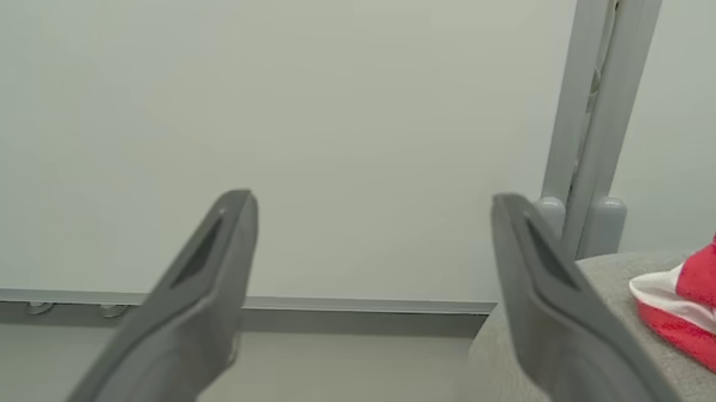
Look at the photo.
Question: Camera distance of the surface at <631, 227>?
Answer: Close to 715 mm.

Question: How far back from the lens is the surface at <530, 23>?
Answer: The depth is 601 mm.

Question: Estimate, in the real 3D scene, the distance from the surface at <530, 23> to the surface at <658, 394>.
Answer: Roughly 589 mm in a straight line.

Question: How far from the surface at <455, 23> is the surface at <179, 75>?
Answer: Around 301 mm, point to point.

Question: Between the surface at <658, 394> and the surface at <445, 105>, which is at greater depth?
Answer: The surface at <445, 105> sits farther back.

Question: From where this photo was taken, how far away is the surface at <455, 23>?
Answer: 603 mm or so.

